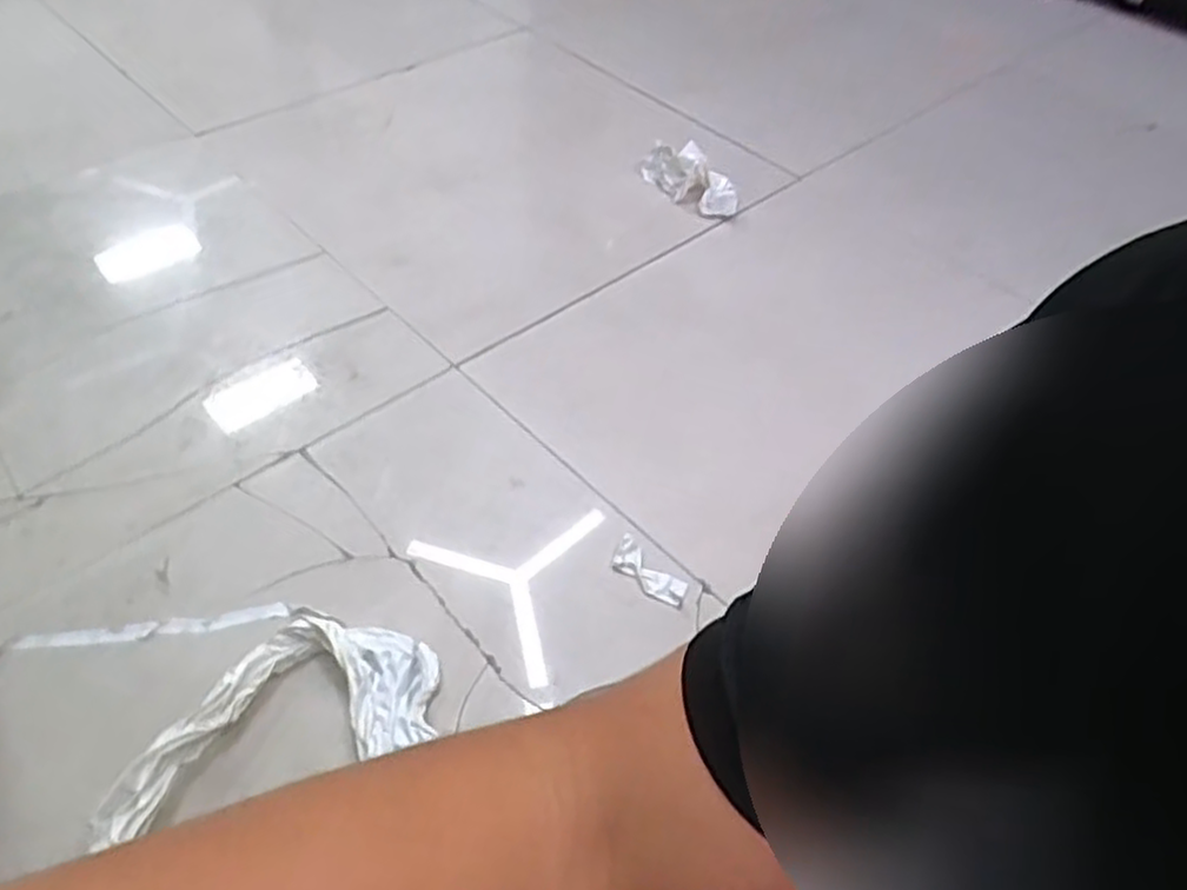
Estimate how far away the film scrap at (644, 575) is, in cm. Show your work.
Edge pixels: (616, 547), (683, 605)
Physical span ~ 7.7 cm
Apparent span = sqrt((683 - 616)**2 + (605 - 547)**2) = 89 px
Focal length ~ 840 px
Depth = focal length * physical span / apparent span = 840 * 7.7 / 89 = 72.7 cm
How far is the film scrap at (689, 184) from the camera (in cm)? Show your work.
Edge pixels: (653, 148), (736, 213)
Physical span ~ 14.9 cm
Apparent span = sqrt((736 - 653)**2 + (213 - 148)**2) = 105 px
Depth = focal length * physical span / apparent span = 840 * 14.9 / 105 = 119.2 cm
